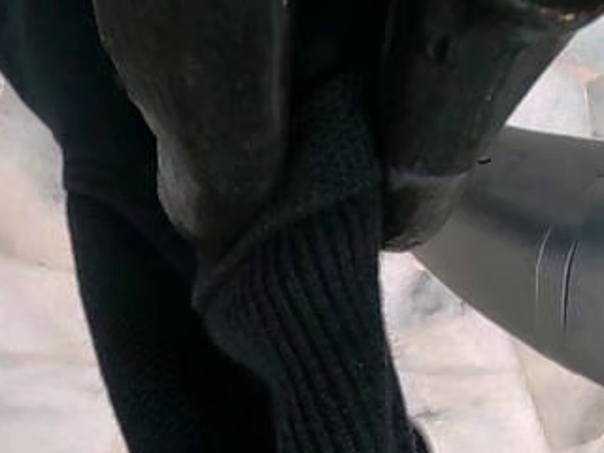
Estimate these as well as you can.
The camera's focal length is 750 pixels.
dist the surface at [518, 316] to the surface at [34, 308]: 0.730 m
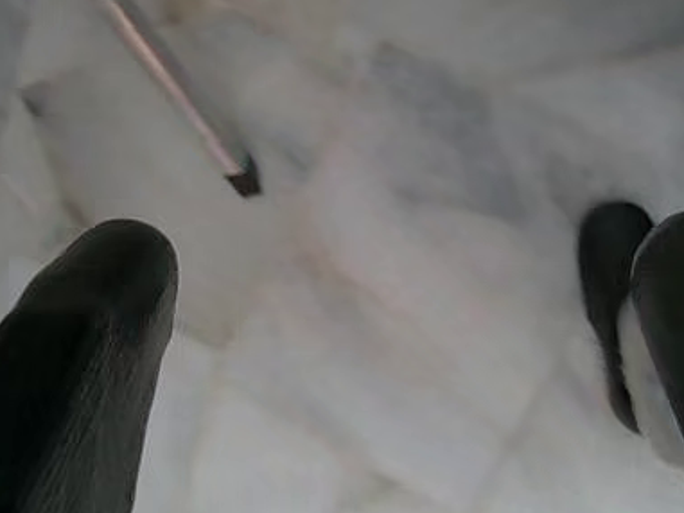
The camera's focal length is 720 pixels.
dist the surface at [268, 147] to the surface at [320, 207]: 0.072 m
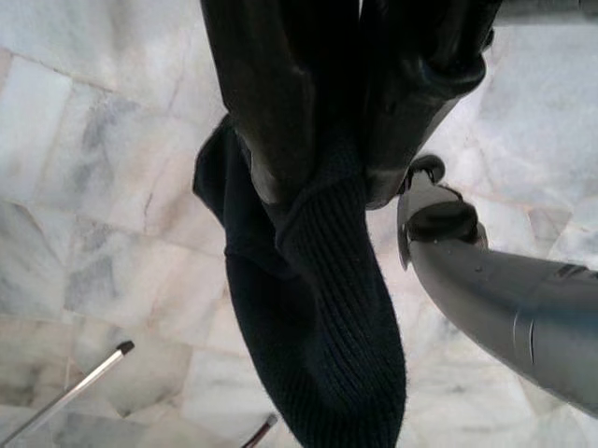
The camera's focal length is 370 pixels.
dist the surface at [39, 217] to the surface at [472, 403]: 1.175 m
